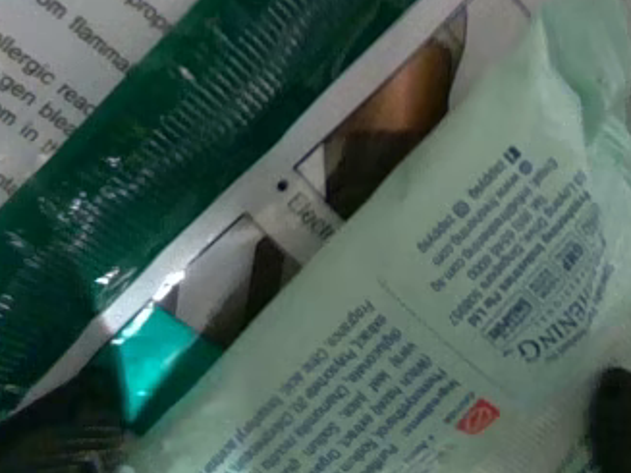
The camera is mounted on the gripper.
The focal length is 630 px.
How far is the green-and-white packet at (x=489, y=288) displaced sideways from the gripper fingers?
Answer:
It comes to 0.8 in to the right.
